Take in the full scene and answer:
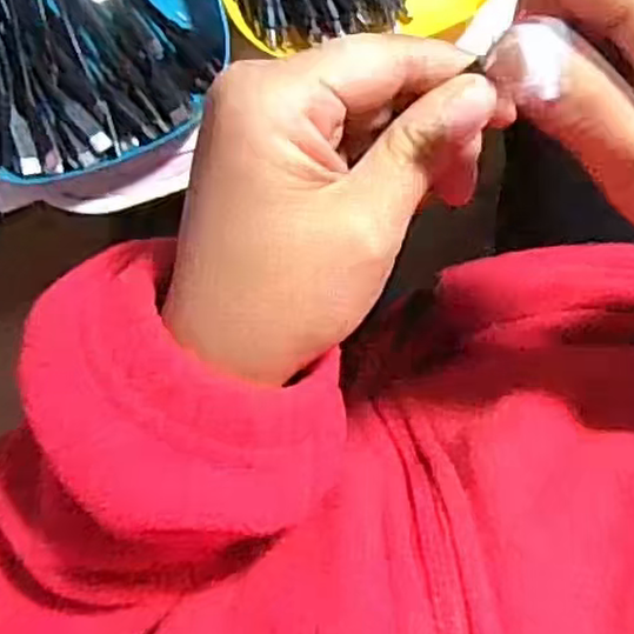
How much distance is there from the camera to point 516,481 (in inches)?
10.48

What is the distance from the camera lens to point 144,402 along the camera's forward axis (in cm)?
21.9

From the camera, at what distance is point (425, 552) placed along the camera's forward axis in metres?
0.248

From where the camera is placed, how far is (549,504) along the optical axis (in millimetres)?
255

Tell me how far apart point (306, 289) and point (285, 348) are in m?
0.017

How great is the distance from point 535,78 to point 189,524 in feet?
0.458

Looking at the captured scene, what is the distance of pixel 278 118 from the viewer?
0.201 meters

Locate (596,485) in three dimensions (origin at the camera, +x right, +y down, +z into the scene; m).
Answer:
(0.089, 0.052, 0.257)

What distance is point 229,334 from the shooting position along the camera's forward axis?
216mm

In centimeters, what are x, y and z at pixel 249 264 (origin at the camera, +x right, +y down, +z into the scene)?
(-1.6, -1.5, 21.0)

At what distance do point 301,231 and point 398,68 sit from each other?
5.3 centimetres

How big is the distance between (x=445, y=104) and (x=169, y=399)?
10.9 centimetres

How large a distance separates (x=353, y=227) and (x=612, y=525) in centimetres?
12.0

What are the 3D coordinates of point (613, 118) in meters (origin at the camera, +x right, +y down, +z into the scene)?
(0.076, -0.051, 0.196)

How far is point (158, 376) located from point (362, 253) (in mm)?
62

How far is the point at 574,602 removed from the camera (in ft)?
0.742

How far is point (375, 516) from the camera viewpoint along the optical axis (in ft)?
0.860

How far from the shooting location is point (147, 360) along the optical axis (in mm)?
222
